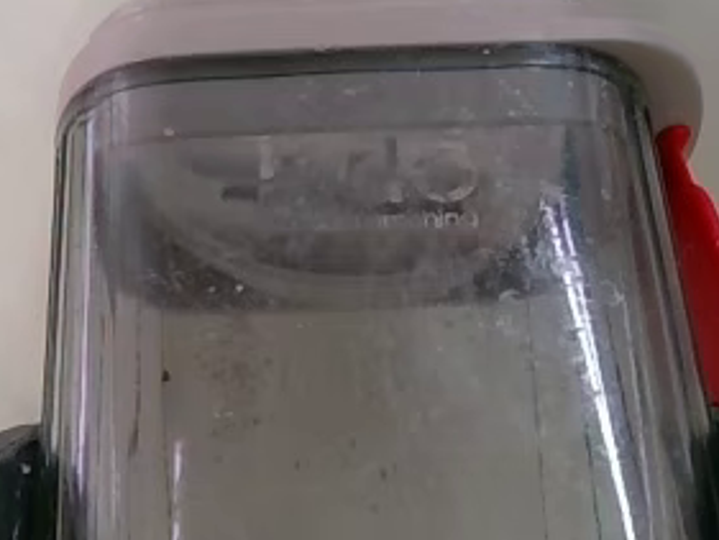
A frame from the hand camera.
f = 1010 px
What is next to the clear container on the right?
A red object is next to the clear container on the right.
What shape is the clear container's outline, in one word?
Rectangular
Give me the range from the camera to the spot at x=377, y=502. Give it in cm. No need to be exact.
9 cm
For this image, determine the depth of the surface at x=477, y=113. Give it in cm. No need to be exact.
10 cm
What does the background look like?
A plain, pale surface
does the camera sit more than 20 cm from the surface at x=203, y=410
no
